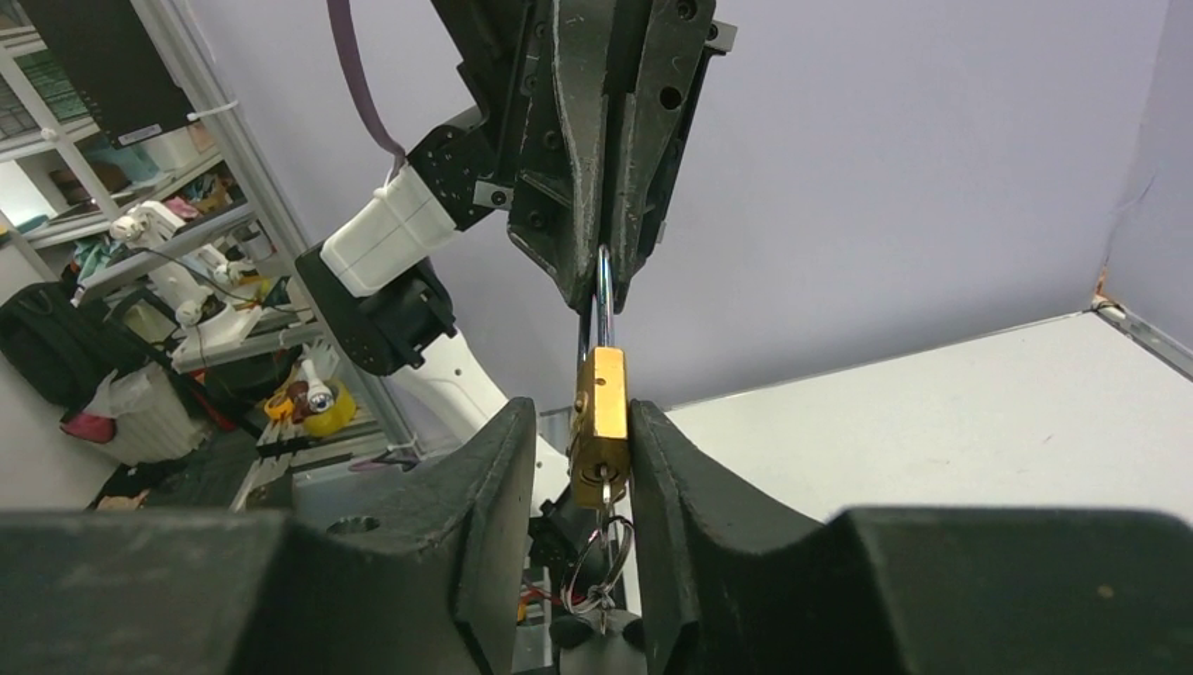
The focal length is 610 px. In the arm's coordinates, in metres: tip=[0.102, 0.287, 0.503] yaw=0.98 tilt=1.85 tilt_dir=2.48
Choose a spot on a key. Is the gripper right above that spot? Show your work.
Key: at (607, 495)
Spot straight below the gripper: (579, 411)
Gap right in the image ≈ 0.005 m
Gap up in the image ≈ -0.022 m
Image right, in the arm's axes = (cos(yaw), sin(yaw)) = (cos(0.98), sin(0.98)) = (0.557, 0.830)
Image up, in the arm's axes = (-sin(yaw), cos(yaw)) = (-0.830, 0.557)
Move = gap right · image right + gap up · image up = 0.005 · (0.557, 0.830) + (-0.022) · (-0.830, 0.557) = (0.021, -0.008) m
New position = tip + move = (0.102, 0.287) + (0.021, -0.008) = (0.123, 0.279) m
Length of the move = √(0.021² + (-0.008)²) = 0.022 m
Lined up (within 0.02 m)? 0.022 ≥ 0.02, so no
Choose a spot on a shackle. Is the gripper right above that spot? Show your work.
Shackle: at (604, 287)
Spot straight below the gripper: (579, 411)
Gap right in the image ≈ 0.009 m
Gap up in the image ≈ 0.040 m
Image right, in the arm's axes = (cos(yaw), sin(yaw)) = (cos(0.98), sin(0.98)) = (0.557, 0.830)
Image up, in the arm's axes = (-sin(yaw), cos(yaw)) = (-0.830, 0.557)
Move = gap right · image right + gap up · image up = 0.009 · (0.557, 0.830) + 0.040 · (-0.830, 0.557) = (-0.028, 0.030) m
New position = tip + move = (0.102, 0.287) + (-0.028, 0.030) = (0.074, 0.317) m
Length of the move = √((-0.028)² + 0.030²) = 0.041 m
Lined up (within 0.02 m)? 0.041 ≥ 0.02, so no
